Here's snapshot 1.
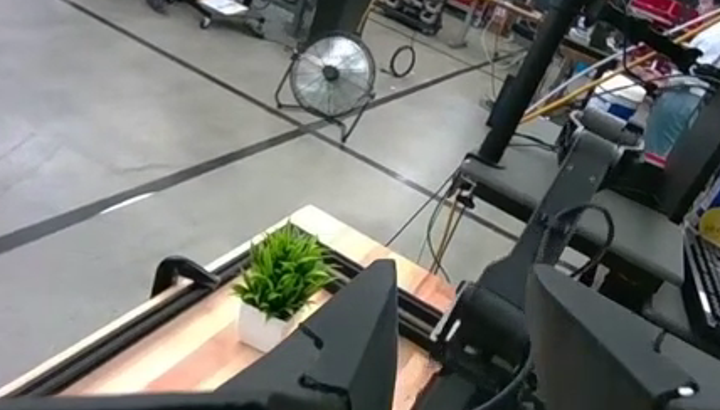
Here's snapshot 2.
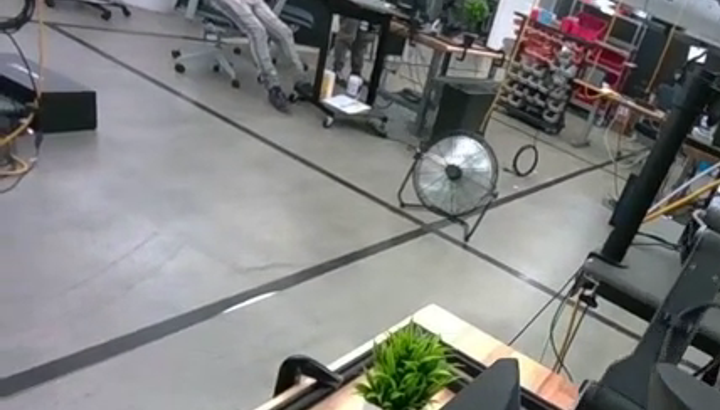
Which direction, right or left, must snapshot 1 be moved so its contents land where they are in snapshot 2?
Right
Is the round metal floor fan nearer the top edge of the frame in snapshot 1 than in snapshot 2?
Yes
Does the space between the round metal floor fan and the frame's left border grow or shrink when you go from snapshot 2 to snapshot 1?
Shrink
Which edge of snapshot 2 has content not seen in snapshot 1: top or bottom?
Top
